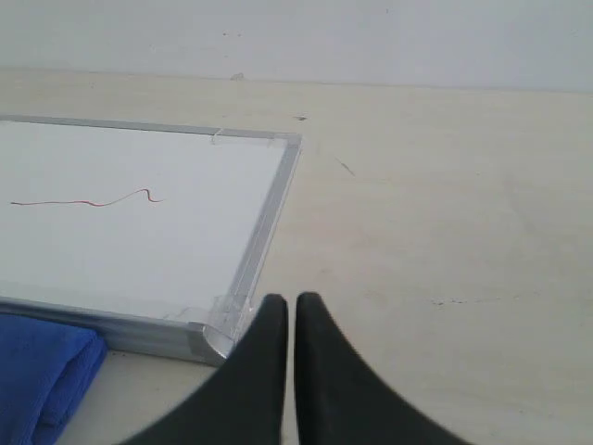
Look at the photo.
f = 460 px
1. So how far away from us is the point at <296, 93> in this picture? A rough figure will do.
In camera coordinates, the point at <296, 93> has a depth of 64 centimeters.
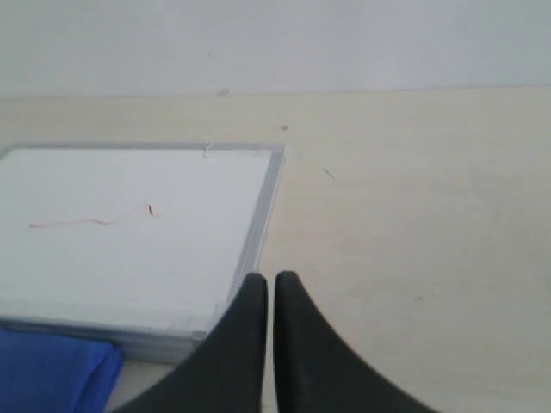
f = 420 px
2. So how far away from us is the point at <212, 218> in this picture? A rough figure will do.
In camera coordinates, the point at <212, 218> has a depth of 44 centimeters.
